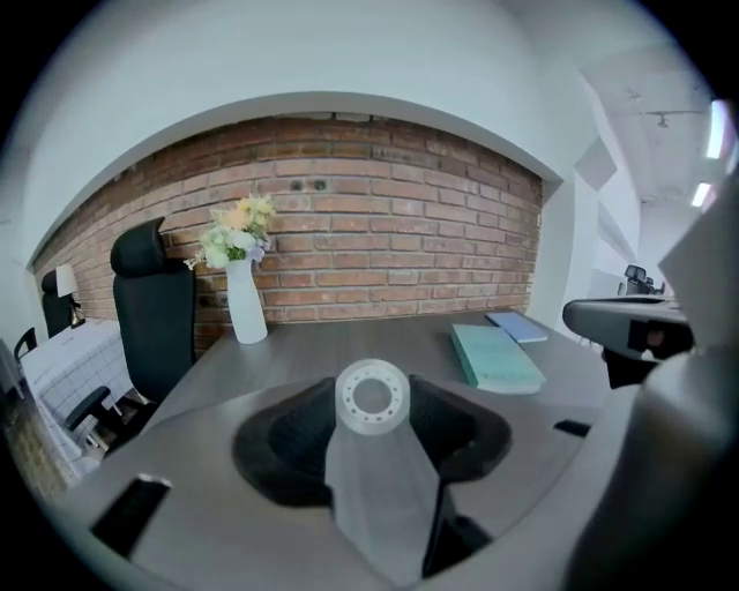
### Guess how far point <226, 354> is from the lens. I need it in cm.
37.9

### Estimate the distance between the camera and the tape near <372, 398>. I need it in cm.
29.8

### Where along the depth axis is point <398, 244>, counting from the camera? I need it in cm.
57.6

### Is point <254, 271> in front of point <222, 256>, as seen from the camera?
no

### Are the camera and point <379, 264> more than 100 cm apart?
no

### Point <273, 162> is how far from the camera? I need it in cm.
42.2

